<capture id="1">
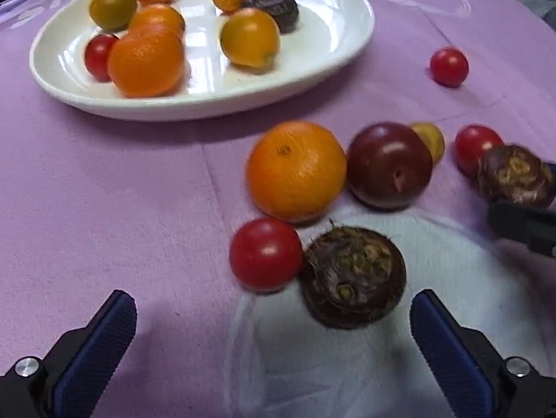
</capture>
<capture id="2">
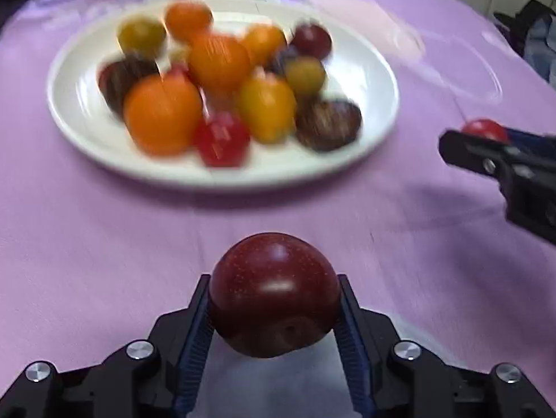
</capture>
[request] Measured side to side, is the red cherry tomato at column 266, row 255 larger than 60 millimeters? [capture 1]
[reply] no
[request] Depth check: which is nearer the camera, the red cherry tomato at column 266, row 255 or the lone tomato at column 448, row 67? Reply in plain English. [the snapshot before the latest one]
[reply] the red cherry tomato
